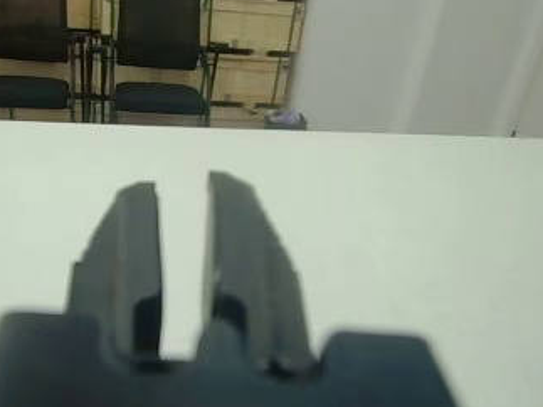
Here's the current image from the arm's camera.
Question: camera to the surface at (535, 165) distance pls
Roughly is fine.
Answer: Approximately 68 cm.

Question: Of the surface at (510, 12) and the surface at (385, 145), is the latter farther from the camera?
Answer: No.

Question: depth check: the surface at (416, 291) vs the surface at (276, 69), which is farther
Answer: The surface at (276, 69).

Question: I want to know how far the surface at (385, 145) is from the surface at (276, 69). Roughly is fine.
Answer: Approximately 211 cm.

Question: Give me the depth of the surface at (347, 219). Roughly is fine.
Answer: Approximately 44 cm.

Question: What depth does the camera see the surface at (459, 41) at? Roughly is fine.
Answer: Approximately 283 cm.

